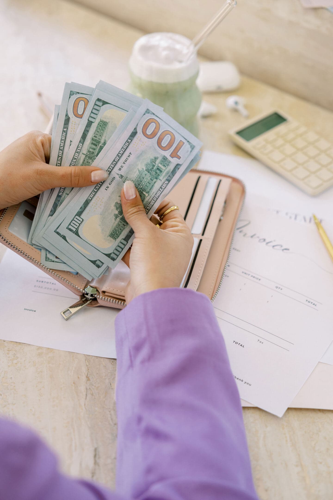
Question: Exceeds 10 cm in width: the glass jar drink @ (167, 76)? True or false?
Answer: False.

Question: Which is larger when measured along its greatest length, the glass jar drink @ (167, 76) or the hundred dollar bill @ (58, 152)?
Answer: The hundred dollar bill.

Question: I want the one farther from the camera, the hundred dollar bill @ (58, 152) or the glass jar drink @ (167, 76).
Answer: The glass jar drink.

